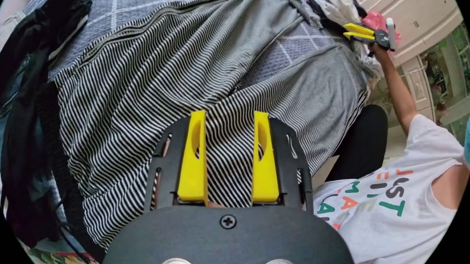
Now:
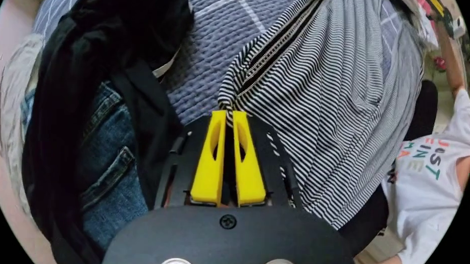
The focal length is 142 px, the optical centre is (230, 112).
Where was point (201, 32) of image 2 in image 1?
[82, 36]
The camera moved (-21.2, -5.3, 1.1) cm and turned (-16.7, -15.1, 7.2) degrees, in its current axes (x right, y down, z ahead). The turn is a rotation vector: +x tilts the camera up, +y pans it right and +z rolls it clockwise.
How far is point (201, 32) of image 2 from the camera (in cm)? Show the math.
Match in image 1: (82, 36)
Lens distortion: too large to triangulate
Estimated depth ≈ 16.2 cm
